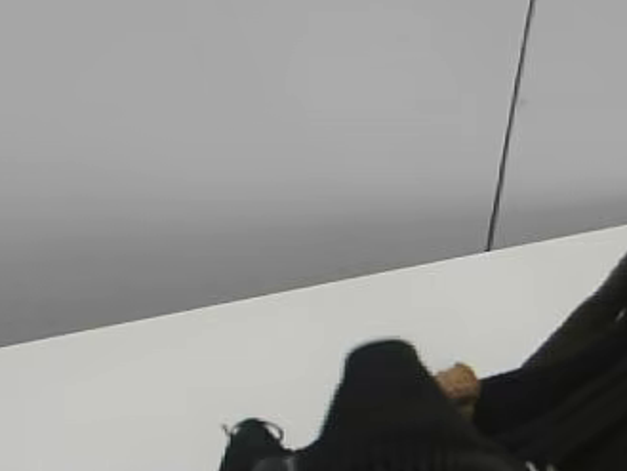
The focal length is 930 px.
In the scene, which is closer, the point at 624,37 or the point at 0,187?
the point at 0,187

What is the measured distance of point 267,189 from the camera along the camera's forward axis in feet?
2.03

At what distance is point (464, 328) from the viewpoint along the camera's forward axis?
55.9 centimetres

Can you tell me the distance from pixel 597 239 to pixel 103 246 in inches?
13.33

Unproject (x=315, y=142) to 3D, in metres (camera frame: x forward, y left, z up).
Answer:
(0.614, -0.001, 0.061)

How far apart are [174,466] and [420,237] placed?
11.52 inches

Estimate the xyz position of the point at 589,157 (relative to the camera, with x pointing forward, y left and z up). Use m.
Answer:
(0.702, -0.206, 0.058)

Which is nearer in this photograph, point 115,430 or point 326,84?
point 115,430

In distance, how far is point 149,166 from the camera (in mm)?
582

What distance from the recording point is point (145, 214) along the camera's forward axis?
59.7cm

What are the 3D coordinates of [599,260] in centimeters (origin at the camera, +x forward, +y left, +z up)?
(63.2, -19.3, -1.7)

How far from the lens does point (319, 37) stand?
0.58 m

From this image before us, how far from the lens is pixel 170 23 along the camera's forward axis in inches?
21.43

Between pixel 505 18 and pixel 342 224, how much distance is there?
0.569 ft

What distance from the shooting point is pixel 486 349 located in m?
0.54

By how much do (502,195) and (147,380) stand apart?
312mm

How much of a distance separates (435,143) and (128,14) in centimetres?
22.8

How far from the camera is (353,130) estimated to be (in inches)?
24.42

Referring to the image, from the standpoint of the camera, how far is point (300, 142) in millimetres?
610

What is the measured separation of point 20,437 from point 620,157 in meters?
0.48
